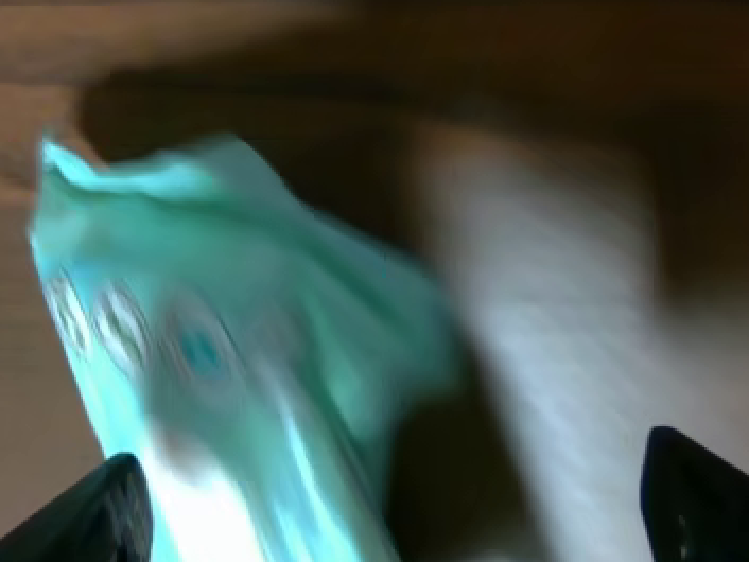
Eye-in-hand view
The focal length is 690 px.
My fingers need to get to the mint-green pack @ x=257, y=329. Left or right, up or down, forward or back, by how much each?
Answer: Left 0.018 m, up 0.016 m, forward 0.019 m.
